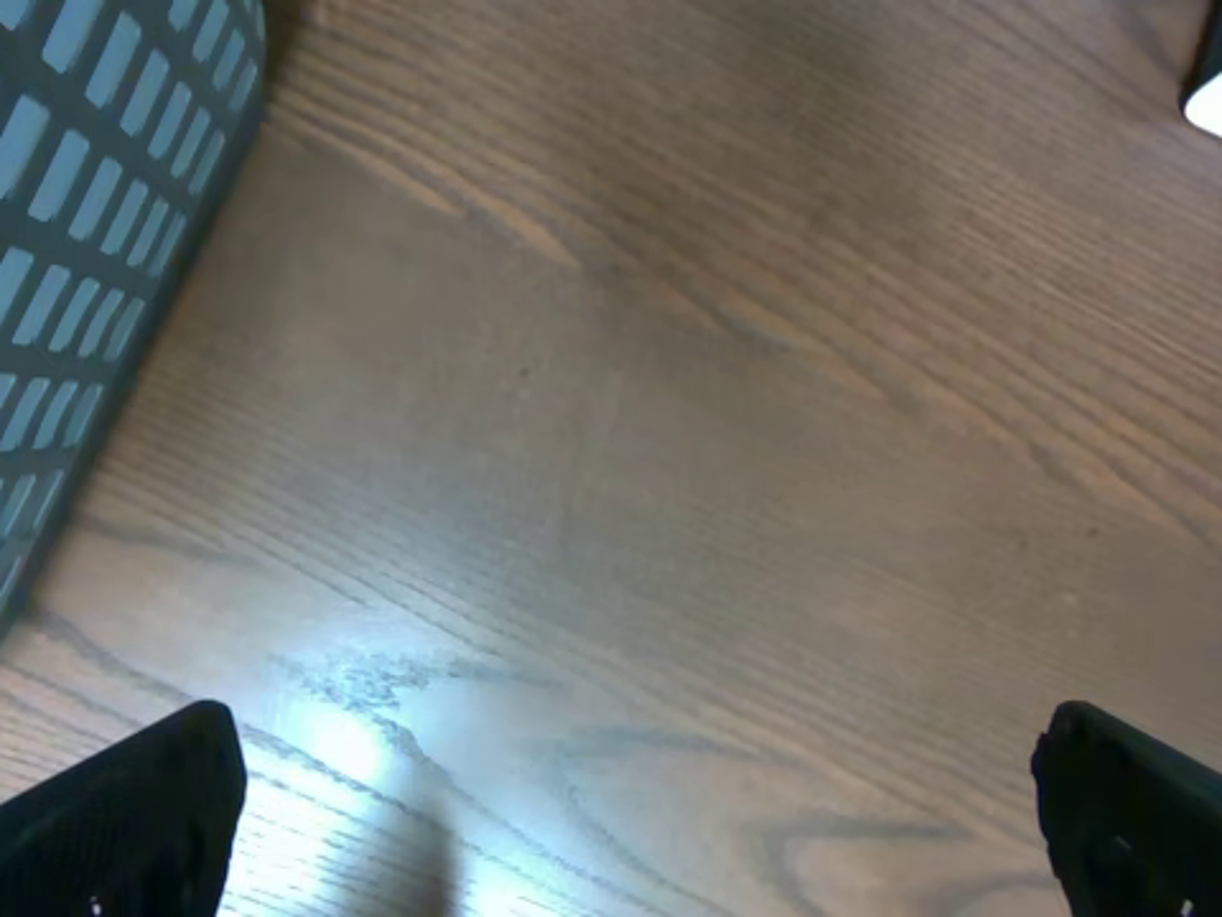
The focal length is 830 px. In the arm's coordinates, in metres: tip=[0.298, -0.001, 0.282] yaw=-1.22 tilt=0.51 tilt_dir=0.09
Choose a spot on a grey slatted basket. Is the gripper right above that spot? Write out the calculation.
Grey slatted basket: pixel (34, 126)
Spot straight below the gripper: (537, 553)
Offset right in the image ≈ -0.139 m
Offset up in the image ≈ 0.123 m
Image right, in the arm's axes = (cos(yaw), sin(yaw)) = (cos(-1.22), sin(-1.22)) = (0.344, -0.939)
Image up, in the arm's axes = (-sin(yaw), cos(yaw)) = (0.939, 0.344)
Move = offset right × image right + offset up × image up = -0.139 × (0.344, -0.939) + 0.123 × (0.939, 0.344) = (0.068, 0.173) m
New position = tip + move = (0.298, -0.001) + (0.068, 0.173) = (0.366, 0.172) m
Length of the move = √(0.068² + 0.173²) = 0.186 m
Lined up (within 0.02 m)? 0.186 ≥ 0.02, so no
